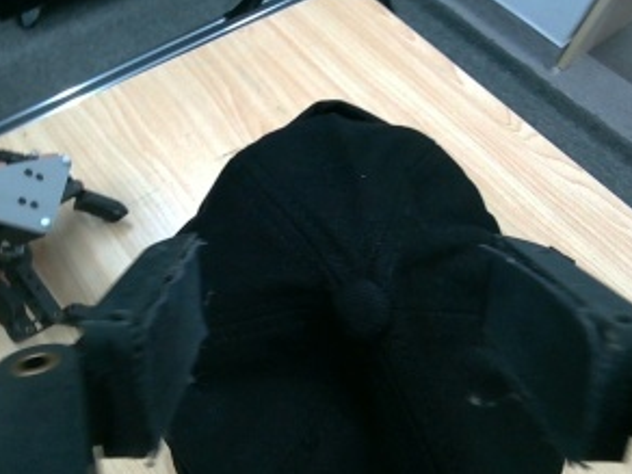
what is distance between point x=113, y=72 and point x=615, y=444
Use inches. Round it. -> 59
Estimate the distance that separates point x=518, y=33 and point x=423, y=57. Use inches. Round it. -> 44
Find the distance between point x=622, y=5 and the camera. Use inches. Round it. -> 54
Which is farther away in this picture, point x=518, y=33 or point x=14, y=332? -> point x=518, y=33
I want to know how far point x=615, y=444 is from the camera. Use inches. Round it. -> 3
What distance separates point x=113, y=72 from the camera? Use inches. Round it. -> 52
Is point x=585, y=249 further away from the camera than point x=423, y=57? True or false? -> false
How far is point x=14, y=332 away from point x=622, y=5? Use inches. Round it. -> 67
